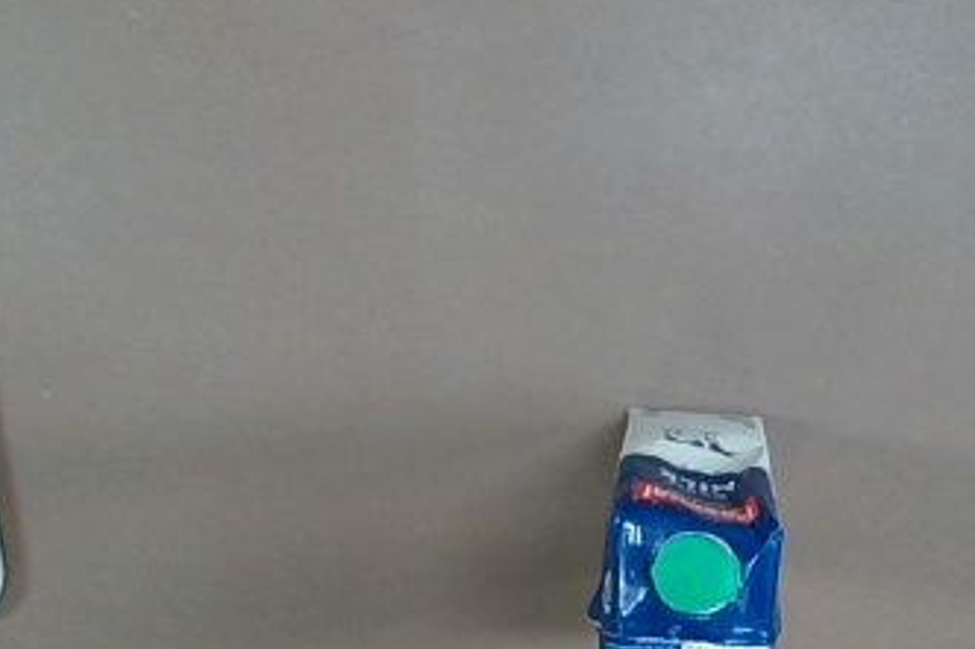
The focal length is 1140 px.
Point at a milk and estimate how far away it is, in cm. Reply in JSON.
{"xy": [691, 597], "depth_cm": 45.0}
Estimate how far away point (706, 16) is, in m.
0.614
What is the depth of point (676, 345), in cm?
64.3
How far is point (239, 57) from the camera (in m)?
0.626
